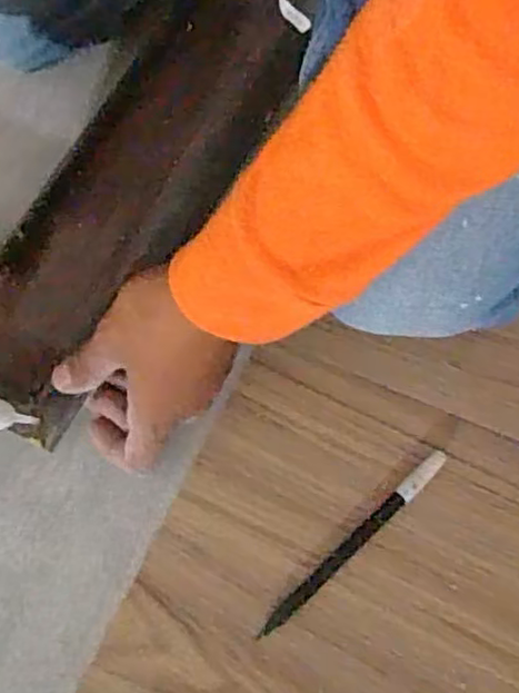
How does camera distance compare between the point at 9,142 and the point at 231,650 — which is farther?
the point at 9,142

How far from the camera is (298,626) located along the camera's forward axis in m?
0.408

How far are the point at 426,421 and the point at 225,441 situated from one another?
0.124m

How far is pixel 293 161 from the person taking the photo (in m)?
0.301

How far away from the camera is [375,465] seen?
43.2cm

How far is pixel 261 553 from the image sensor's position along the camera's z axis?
1.388 feet

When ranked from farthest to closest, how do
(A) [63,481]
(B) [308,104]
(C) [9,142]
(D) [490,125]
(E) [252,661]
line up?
1. (C) [9,142]
2. (A) [63,481]
3. (E) [252,661]
4. (B) [308,104]
5. (D) [490,125]

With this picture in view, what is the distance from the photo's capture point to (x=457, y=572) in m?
0.409

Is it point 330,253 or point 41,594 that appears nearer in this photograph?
point 330,253

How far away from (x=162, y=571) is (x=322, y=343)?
0.550 ft

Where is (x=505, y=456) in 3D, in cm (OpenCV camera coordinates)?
(14.8, 6.6, 42.8)

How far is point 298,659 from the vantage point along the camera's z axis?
402 mm

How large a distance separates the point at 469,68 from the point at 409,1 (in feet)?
0.114

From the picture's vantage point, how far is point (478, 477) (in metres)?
0.426

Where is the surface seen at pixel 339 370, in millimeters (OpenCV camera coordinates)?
(50, 15, 452)

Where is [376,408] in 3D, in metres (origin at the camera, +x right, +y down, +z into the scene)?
(0.072, 0.039, 0.443)

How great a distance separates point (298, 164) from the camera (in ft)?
0.979

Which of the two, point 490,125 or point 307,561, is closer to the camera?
point 490,125

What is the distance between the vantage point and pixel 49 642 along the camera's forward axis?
41.7 cm

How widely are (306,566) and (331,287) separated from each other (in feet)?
0.577

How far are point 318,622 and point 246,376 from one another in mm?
150

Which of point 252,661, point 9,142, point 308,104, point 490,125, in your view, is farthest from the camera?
point 9,142

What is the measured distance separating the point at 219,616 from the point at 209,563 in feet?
0.099
